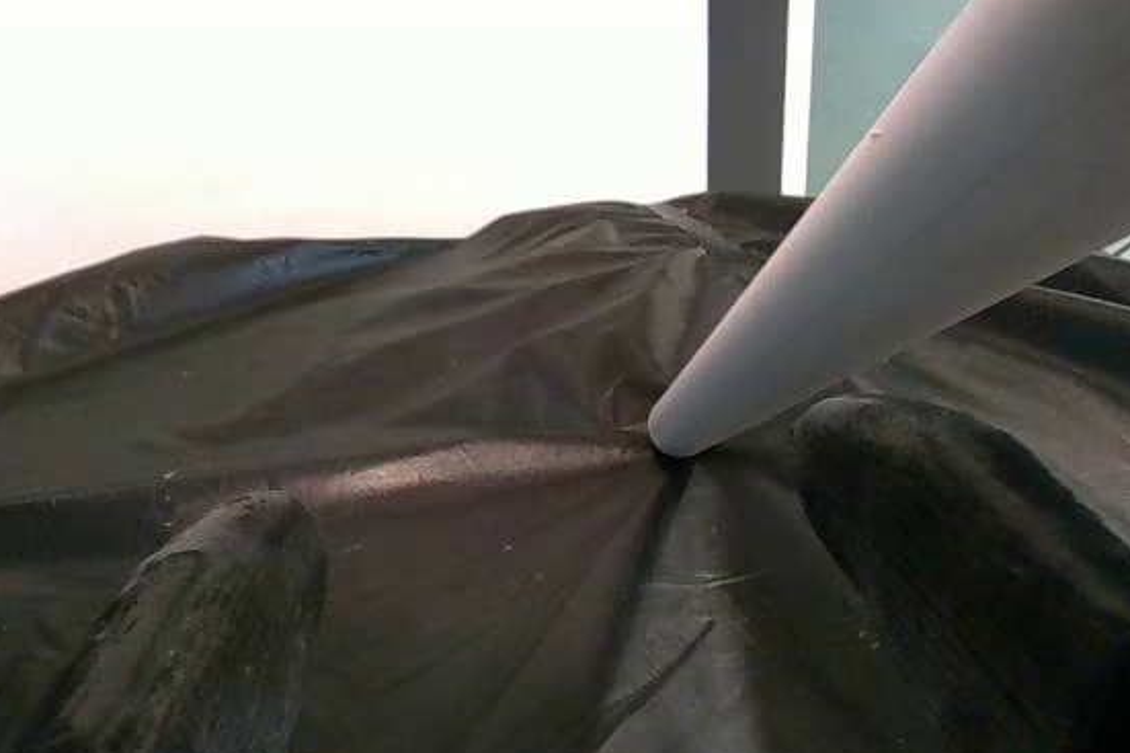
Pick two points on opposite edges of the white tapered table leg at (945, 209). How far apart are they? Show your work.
True span ≈ 2.9 cm
Edge pixels: (860, 143), (1038, 282)
Apparent span = √((1038 - 860)² + (282 - 143)²) = 226 px
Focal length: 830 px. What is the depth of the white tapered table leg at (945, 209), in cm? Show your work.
Distance = focal length × true span / apparent span = 830 × 2.9 / 226 = 10.7 cm
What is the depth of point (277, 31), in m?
0.546
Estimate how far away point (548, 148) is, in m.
0.562
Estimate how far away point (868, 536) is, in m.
0.087
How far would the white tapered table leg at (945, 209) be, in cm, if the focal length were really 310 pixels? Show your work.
Distance = focal length × true span / apparent span = 310 × 2.9 / 226 = 4.0 cm
